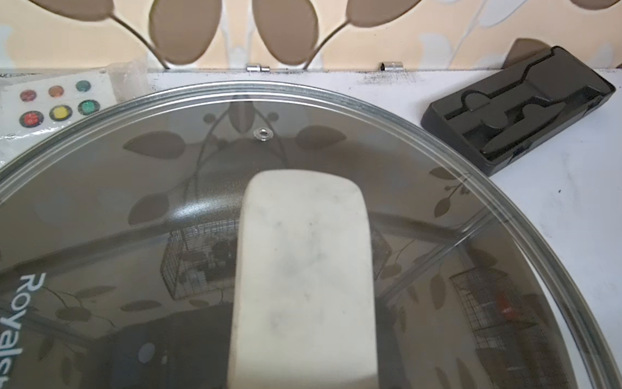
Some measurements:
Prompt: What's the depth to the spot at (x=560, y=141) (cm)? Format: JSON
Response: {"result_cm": 41.9}

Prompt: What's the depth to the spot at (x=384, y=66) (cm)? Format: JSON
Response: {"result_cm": 45.7}

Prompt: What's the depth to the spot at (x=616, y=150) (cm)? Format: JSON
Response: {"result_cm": 42.7}

